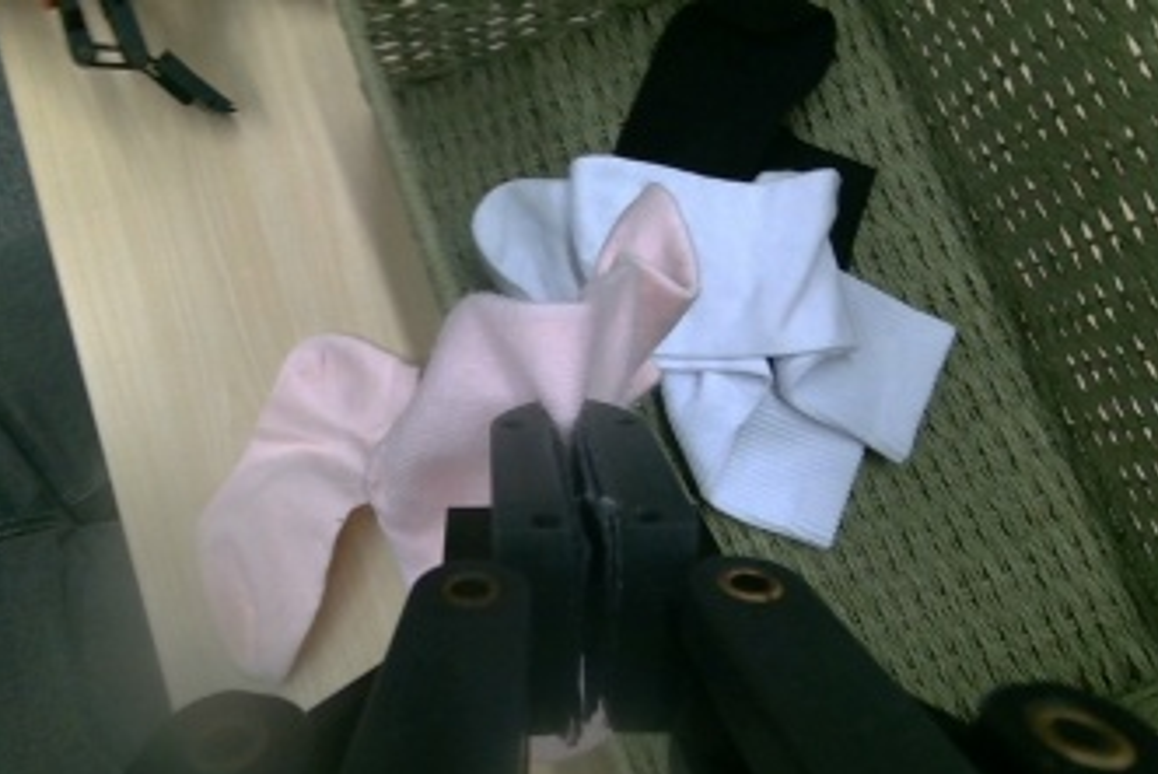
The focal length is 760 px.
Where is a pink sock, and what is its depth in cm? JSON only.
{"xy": [288, 499], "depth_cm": 35.6}
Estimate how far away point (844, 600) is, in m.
0.342
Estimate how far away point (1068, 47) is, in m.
0.285
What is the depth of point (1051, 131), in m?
0.304
